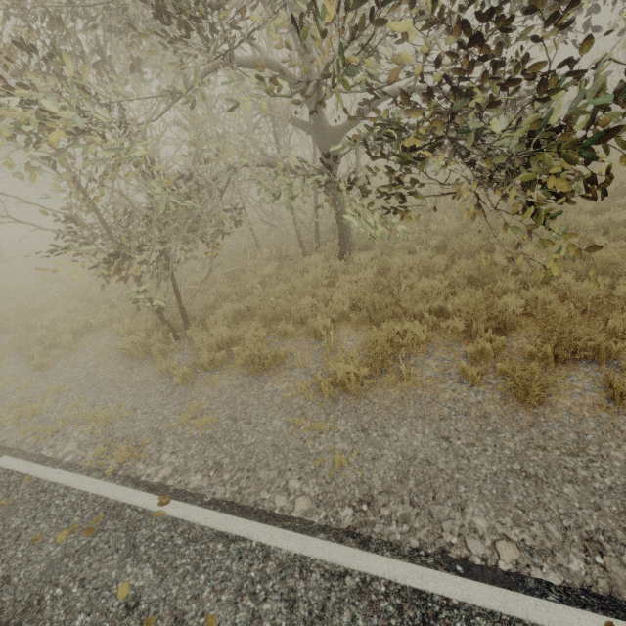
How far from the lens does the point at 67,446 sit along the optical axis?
196 inches

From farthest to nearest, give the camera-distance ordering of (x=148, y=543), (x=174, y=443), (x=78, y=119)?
(x=174, y=443) → (x=148, y=543) → (x=78, y=119)

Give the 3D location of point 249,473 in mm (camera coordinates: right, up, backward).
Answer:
(-801, -2043, -3975)

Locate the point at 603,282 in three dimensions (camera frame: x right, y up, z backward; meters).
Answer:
(4.98, 0.53, -5.38)

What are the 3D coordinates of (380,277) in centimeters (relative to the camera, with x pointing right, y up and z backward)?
(162, 85, -747)

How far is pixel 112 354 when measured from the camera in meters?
7.18

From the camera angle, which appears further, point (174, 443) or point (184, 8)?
point (174, 443)

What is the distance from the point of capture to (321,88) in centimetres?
580

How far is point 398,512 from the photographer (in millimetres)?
3268

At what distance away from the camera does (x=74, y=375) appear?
22.2ft

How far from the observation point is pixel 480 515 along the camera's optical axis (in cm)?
310

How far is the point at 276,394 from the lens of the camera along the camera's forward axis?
5066mm

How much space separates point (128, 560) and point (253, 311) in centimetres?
517

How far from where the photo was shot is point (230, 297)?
813 cm

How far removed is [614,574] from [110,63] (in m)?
9.06

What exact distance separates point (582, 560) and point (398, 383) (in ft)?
8.29

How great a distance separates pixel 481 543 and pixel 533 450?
1.26 metres

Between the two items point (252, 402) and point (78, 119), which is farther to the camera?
point (252, 402)

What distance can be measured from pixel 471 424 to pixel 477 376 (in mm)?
805

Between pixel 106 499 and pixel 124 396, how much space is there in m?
2.24

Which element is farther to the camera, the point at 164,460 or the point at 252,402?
the point at 252,402

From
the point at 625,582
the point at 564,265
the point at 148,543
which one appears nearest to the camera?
the point at 625,582

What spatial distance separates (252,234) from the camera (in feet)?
33.1
